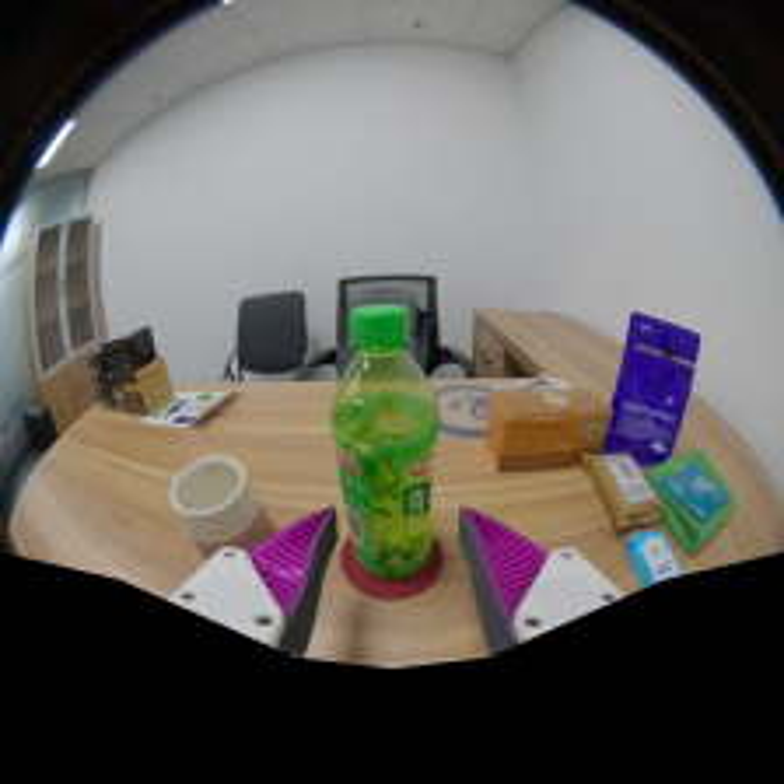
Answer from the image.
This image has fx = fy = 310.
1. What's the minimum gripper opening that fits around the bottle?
2in
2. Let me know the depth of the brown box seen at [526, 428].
12in
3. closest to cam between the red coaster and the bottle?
the bottle
